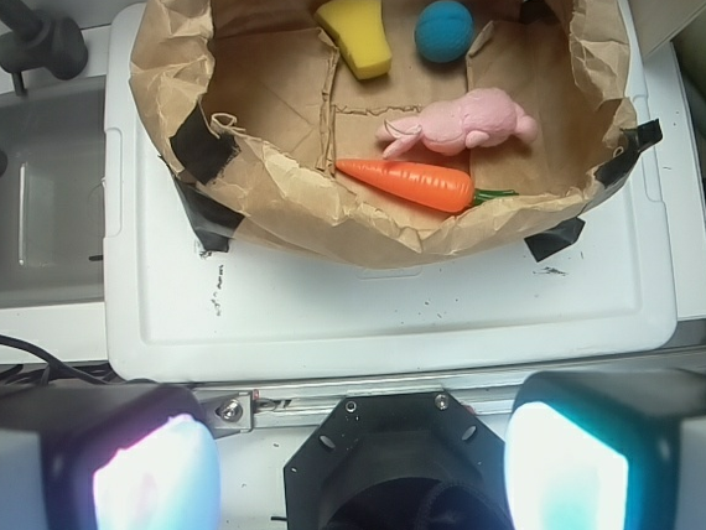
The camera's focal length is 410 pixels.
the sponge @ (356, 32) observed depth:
27.9 cm
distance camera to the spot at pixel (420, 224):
29.1 cm
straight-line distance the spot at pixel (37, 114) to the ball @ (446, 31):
34.5 cm
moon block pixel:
No moon block in view
